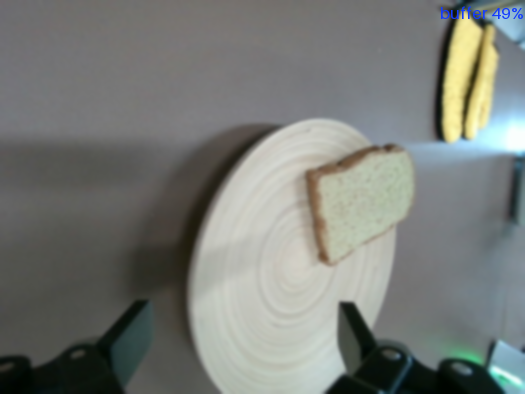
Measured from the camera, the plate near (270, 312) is 33.5 centimetres away.
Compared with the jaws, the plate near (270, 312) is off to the right.
